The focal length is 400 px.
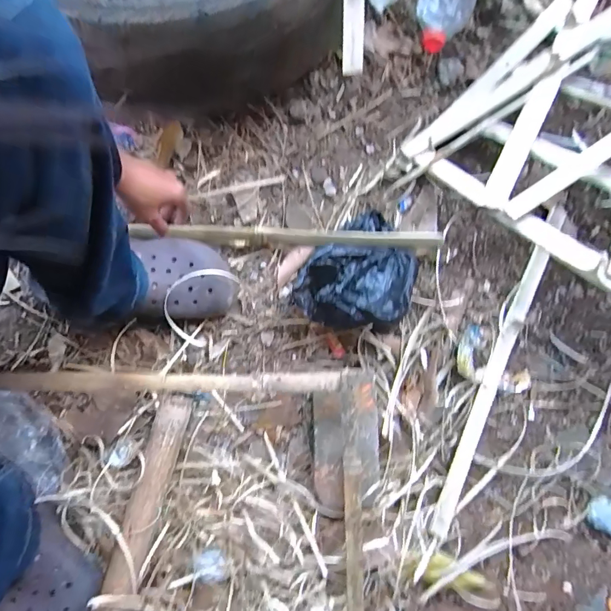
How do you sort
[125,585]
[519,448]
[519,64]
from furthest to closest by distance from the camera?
1. [519,64]
2. [519,448]
3. [125,585]

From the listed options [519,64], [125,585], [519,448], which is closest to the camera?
[125,585]

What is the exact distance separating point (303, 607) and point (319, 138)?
2.225 feet

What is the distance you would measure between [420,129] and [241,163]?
0.30 metres

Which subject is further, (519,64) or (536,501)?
(519,64)

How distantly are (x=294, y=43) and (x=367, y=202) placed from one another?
0.24 metres

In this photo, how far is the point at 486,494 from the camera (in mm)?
540

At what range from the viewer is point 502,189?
0.56 meters

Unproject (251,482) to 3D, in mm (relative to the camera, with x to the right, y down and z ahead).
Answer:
(-72, 235, 527)

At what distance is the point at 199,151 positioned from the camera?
62.7 cm

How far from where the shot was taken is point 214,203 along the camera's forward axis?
24.41 inches

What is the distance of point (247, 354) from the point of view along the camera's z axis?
59.8 cm

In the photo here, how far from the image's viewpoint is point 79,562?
513 millimetres

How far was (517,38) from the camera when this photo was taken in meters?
0.71

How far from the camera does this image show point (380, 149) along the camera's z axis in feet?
2.12

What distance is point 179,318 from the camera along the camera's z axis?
58.2cm

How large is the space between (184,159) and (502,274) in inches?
20.83

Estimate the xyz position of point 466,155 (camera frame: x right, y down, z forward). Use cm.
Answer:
(26.7, -24.8, 65.5)

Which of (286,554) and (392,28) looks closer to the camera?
(286,554)

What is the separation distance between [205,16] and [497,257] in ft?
1.71

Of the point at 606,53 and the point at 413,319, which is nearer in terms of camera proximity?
the point at 413,319

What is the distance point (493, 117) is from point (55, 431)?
800 millimetres

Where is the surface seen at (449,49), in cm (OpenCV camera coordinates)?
(24.6, -44.0, 67.9)
